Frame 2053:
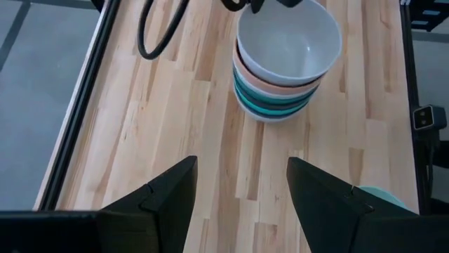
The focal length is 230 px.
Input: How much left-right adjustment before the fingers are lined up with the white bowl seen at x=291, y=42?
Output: 9.3 cm to the right
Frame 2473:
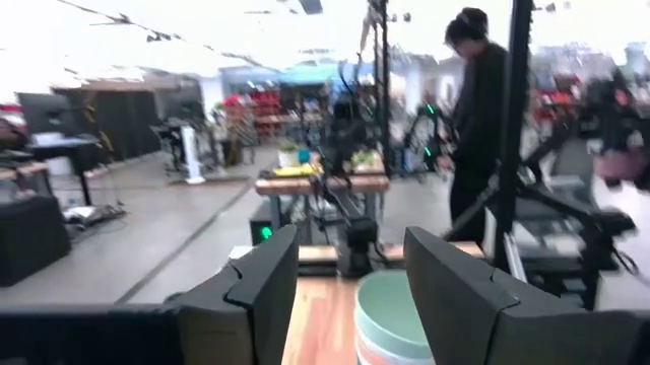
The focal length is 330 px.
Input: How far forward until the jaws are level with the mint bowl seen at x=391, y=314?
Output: approximately 27.7 cm
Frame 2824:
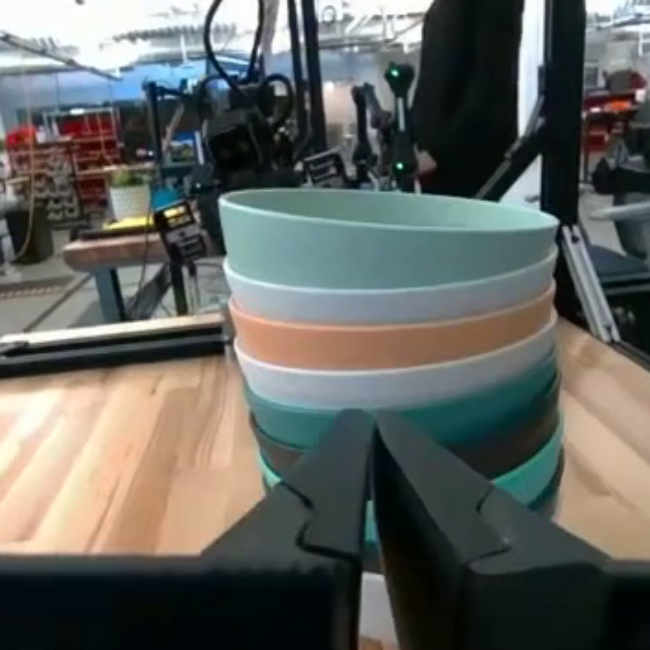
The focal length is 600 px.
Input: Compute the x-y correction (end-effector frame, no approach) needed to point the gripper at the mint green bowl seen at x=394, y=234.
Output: 1.5 cm to the right, 1.8 cm up
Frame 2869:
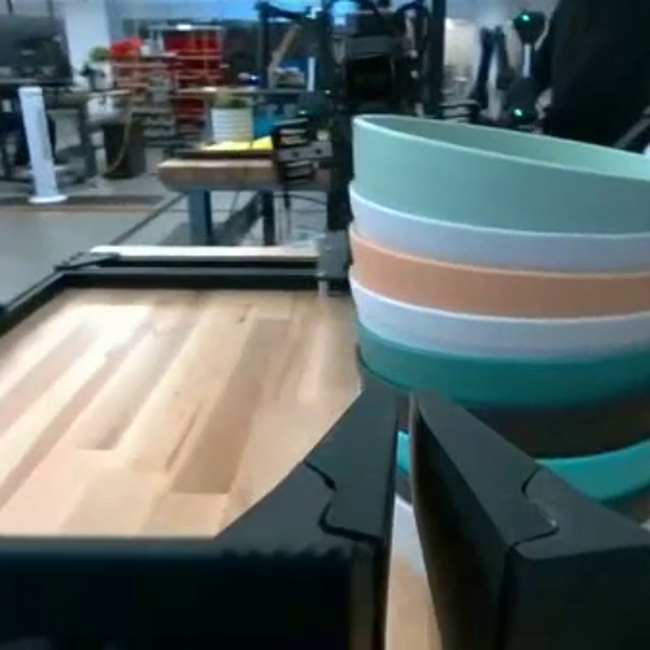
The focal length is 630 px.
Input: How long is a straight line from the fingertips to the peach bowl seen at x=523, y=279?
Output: approximately 11.5 cm
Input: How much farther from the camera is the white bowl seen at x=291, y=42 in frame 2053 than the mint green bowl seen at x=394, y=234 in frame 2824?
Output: 15.2 cm
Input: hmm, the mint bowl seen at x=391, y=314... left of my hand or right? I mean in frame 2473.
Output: right
